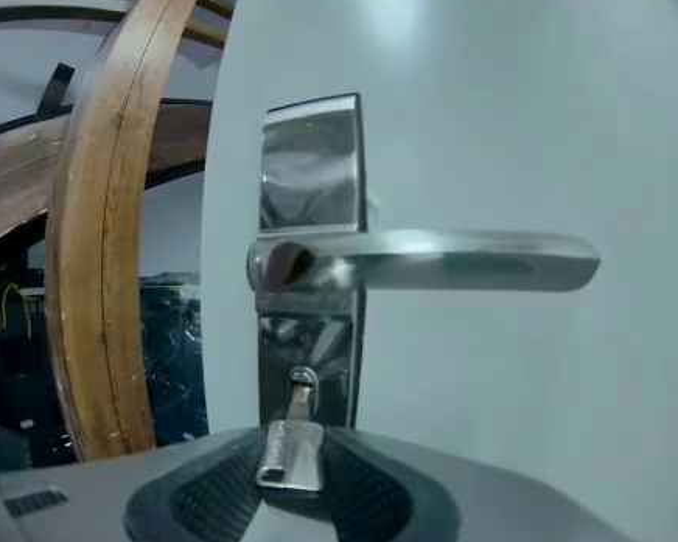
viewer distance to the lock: 5.7 inches
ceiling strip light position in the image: ceiling strip light not found
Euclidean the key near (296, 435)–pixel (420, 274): 4.2 inches
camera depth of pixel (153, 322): 28.1 inches
